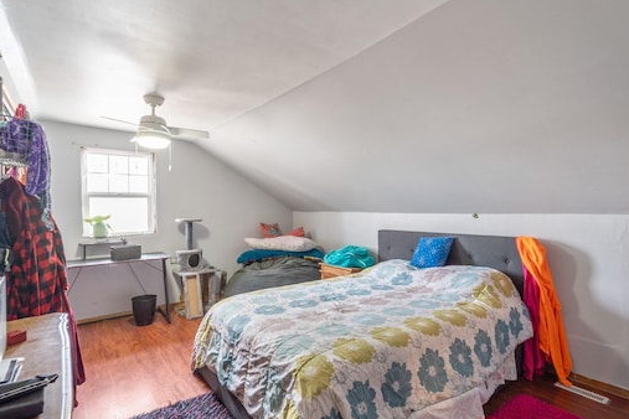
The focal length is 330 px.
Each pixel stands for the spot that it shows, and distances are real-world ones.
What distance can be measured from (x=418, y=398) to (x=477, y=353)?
606 mm

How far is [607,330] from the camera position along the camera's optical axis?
2.36 metres

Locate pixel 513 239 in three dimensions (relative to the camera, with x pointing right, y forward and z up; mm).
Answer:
(1703, 2771, -262)

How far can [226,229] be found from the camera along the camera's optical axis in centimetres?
506

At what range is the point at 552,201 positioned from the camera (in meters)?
2.51

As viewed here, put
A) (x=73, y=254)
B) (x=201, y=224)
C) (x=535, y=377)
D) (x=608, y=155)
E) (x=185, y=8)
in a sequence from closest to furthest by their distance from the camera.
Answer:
1. (x=185, y=8)
2. (x=608, y=155)
3. (x=535, y=377)
4. (x=73, y=254)
5. (x=201, y=224)

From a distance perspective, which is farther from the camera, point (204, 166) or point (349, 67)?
point (204, 166)

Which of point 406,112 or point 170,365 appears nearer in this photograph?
point 406,112

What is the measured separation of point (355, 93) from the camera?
94.6 inches

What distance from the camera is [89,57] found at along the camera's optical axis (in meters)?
2.21

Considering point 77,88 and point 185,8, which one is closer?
point 185,8

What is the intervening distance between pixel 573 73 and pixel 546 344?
1987 mm

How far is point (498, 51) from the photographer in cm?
168

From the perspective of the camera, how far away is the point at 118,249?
3751 mm

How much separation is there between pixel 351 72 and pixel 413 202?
177cm

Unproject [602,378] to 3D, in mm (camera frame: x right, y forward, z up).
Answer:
(2137, 2376, -1257)

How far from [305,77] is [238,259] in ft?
10.7

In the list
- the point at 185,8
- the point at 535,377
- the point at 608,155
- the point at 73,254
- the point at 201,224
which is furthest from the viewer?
the point at 201,224

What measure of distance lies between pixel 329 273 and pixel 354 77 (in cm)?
252

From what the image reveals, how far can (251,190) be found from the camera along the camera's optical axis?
5.30 m

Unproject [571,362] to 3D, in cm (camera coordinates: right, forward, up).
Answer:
(201, 251, -120)

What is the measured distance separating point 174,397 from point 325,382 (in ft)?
4.98

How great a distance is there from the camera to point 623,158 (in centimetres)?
193
